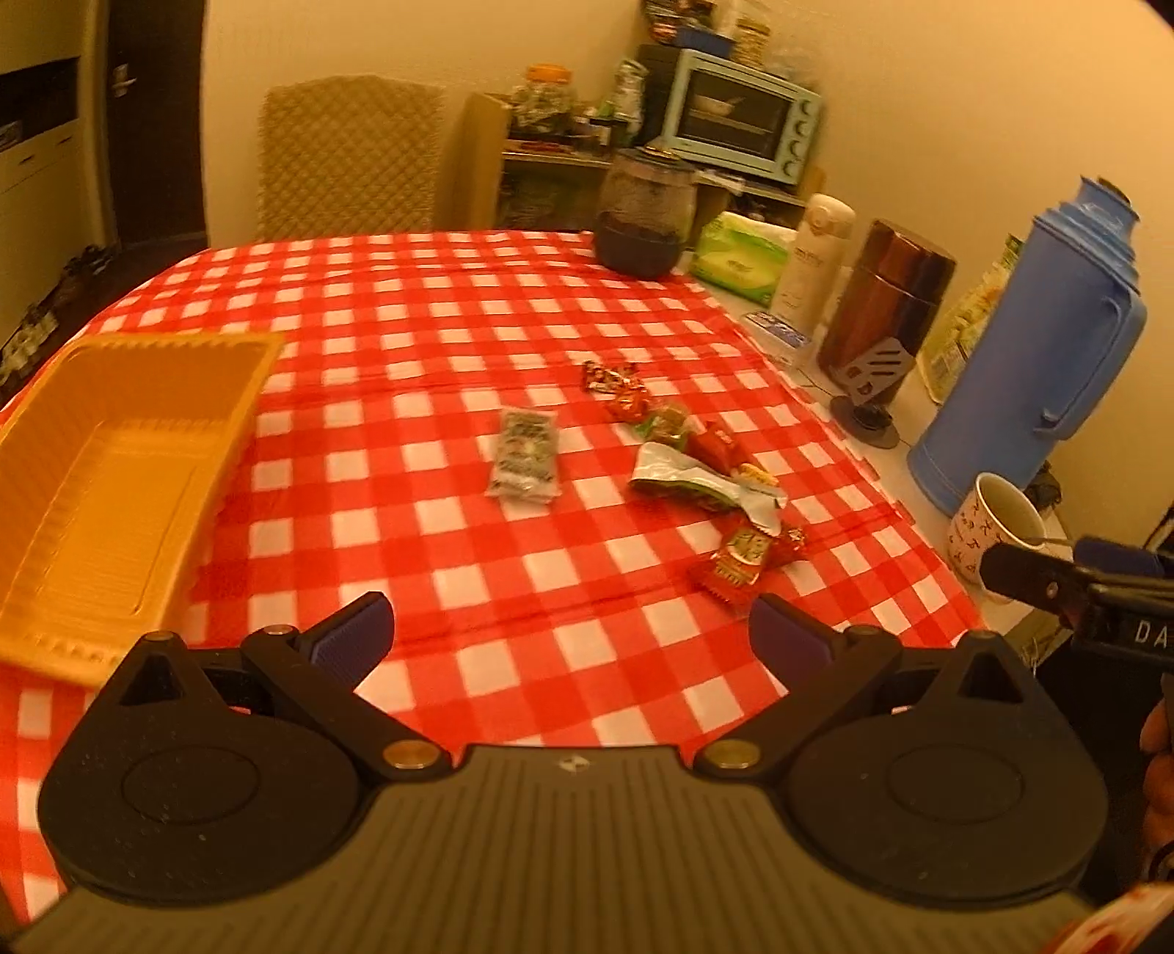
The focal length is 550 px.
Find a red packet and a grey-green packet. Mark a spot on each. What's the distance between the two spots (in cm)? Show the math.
Red packet: at (737, 561), depth ≈ 32.2 cm
Grey-green packet: at (524, 456), depth ≈ 36.6 cm
Difference in the image plane ≈ 14.8 cm
Depth difference = 36.6 − 32.2 = 4.4 cm
Straight-line distance = √(difference in the image plane² + depth difference²) = √(14.8² + 4.4²) = 15.4 cm
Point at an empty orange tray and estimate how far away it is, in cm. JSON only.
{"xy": [111, 456], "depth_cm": 31.0}
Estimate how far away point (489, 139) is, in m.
1.052
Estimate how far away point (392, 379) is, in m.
0.434
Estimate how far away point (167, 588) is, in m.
0.190
